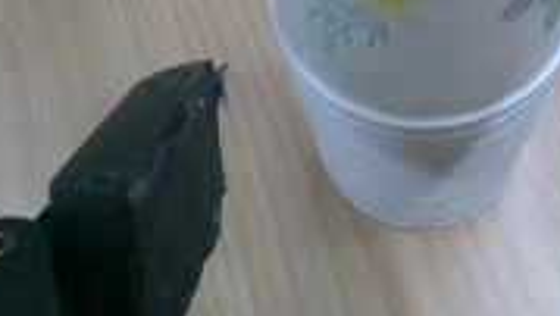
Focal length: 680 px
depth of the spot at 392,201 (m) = 0.212
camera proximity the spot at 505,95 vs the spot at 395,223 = spot at 505,95
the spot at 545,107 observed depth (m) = 0.240
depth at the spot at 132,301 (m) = 0.075
